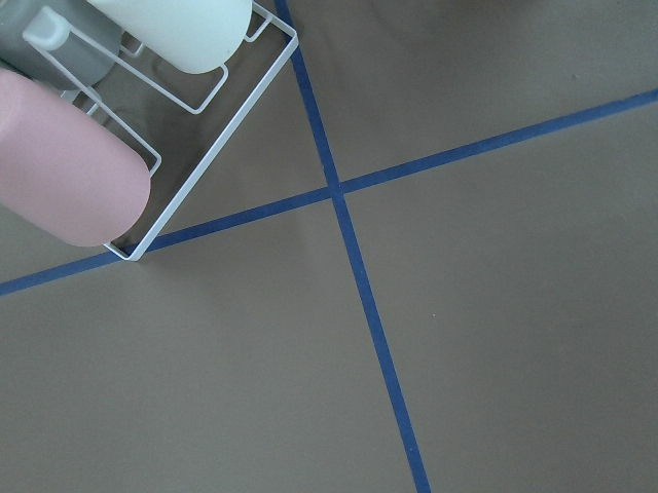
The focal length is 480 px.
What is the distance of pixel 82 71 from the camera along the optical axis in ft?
0.990

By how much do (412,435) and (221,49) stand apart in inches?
11.85

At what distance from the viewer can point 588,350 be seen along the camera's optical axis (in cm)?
35.6

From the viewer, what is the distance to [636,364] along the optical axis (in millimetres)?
353

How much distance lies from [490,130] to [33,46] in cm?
30.9

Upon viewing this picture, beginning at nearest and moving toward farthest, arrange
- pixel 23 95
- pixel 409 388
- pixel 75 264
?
pixel 23 95, pixel 409 388, pixel 75 264

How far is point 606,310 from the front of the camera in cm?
35.7

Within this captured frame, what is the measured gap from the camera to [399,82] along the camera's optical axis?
0.384 meters

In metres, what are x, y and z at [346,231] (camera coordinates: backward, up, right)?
(-0.376, 0.014, 0.014)

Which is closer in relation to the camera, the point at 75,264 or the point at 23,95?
the point at 23,95

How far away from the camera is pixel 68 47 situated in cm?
27.9

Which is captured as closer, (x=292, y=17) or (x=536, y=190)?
(x=536, y=190)

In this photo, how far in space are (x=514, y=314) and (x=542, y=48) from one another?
0.695 ft

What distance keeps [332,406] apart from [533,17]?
345 millimetres

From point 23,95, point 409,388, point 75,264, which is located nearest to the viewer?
point 23,95

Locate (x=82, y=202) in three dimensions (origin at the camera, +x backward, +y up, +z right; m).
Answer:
(-0.285, 0.028, -0.147)

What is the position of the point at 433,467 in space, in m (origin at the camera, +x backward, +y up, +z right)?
(-0.355, -0.163, 0.077)

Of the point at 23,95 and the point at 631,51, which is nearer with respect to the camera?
the point at 23,95

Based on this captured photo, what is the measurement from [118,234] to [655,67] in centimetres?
42.1

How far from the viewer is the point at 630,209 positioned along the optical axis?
1.192ft

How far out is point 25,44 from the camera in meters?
0.257

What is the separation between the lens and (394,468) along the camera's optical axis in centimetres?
35.7

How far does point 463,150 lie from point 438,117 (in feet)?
0.108
